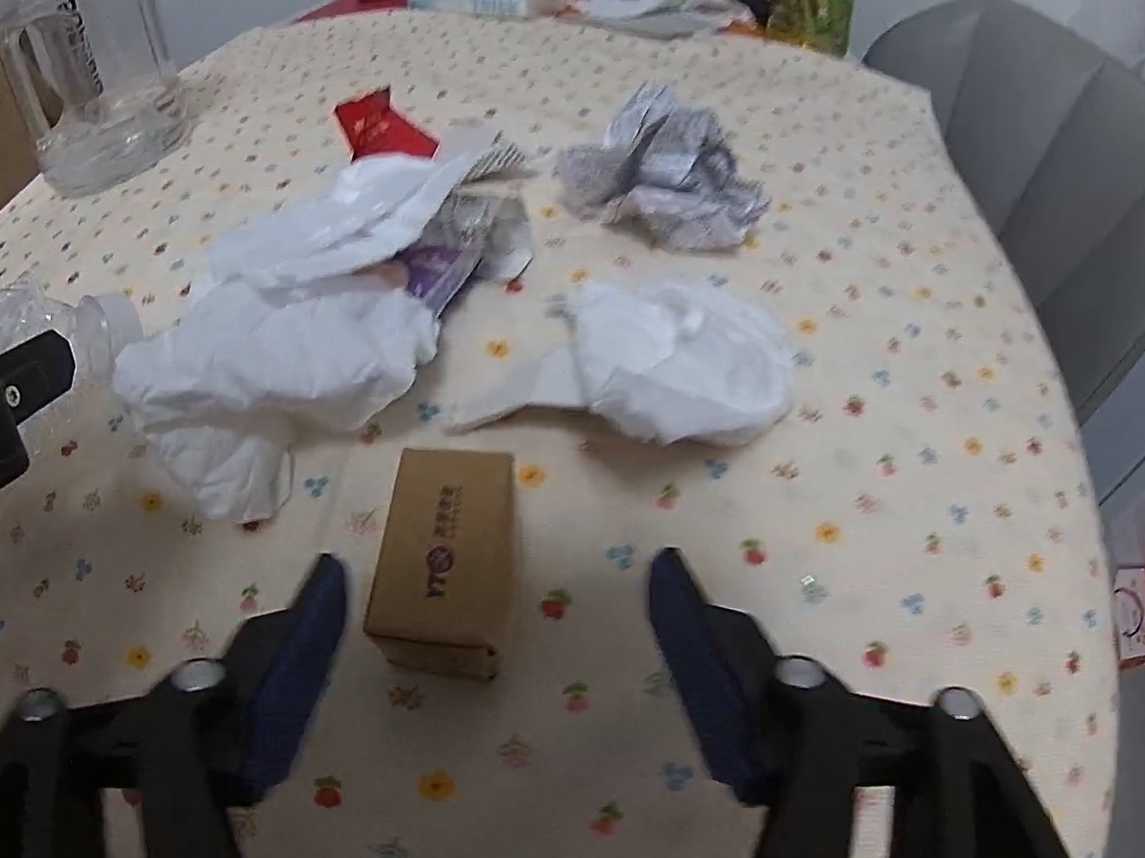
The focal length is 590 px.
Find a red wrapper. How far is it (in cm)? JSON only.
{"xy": [375, 131], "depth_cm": 28.0}
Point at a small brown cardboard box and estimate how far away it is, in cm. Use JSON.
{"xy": [444, 581], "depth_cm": 11.4}
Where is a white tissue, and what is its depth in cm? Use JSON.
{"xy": [674, 360], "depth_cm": 14.1}
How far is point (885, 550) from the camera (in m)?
0.142
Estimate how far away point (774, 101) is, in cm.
34.2
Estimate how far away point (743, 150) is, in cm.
29.0
